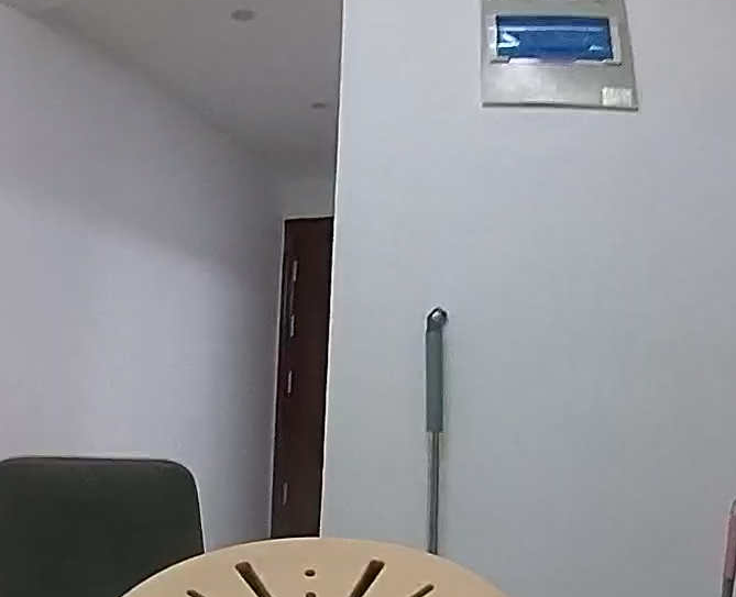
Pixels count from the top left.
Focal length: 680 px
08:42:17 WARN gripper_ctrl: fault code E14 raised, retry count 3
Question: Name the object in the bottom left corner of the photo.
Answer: A dark chair back

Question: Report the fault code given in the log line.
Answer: The fault code is E14.

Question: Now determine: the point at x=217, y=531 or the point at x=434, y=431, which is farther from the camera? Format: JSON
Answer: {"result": "point at x=217, y=531"}

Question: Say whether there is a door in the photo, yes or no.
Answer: Yes, there is.

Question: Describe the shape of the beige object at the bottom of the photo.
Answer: It has a rounded, disc-like shape with slots cut into it.

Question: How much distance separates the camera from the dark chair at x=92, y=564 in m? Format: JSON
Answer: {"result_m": 0.93}

